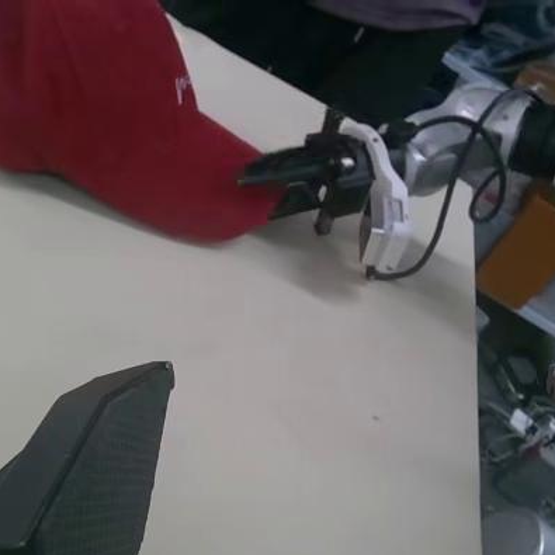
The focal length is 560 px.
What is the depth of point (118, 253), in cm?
34.6
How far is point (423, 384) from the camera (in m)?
0.390
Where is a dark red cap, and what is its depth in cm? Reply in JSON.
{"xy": [73, 90], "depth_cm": 33.2}
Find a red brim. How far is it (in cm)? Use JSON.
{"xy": [179, 188], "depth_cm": 37.7}
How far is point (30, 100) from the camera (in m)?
0.326
